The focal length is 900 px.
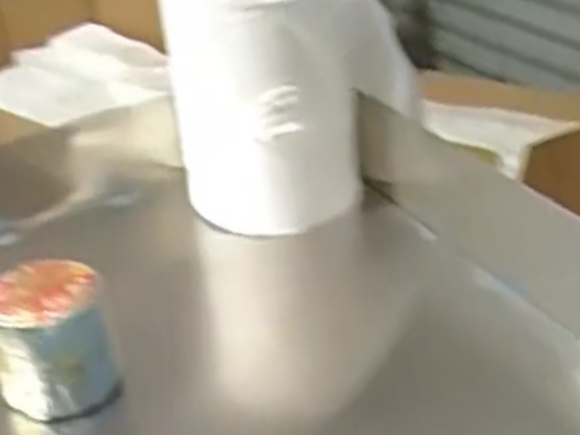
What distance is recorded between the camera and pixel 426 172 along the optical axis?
35.16 inches

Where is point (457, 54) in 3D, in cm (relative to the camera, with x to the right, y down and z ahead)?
(43.1, -41.9, 233.9)

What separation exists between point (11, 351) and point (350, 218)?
367 millimetres

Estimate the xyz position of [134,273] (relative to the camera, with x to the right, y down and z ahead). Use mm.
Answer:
(-156, 56, 901)

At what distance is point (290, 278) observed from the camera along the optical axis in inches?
35.50

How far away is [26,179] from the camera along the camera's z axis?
106.6 cm

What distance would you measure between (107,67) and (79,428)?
166.2cm

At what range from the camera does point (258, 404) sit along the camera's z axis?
3.256ft

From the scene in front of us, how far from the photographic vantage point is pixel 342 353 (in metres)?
0.953

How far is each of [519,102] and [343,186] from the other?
1442 millimetres

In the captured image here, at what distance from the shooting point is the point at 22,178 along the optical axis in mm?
1064

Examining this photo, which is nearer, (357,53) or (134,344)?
(357,53)

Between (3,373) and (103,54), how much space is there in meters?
1.714

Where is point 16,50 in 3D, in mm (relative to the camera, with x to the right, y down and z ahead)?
(-772, -471, 2525)

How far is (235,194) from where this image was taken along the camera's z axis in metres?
0.867

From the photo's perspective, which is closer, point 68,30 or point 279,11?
point 279,11

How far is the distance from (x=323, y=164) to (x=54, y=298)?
301 mm

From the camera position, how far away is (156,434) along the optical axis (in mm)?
1005

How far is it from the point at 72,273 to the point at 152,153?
1.203ft

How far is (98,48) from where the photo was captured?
89.68 inches

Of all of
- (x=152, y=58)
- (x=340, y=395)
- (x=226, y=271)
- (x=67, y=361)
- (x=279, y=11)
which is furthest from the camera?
(x=152, y=58)

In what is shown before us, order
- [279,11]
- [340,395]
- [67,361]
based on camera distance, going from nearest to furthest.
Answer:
[67,361] < [279,11] < [340,395]

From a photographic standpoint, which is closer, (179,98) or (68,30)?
(179,98)
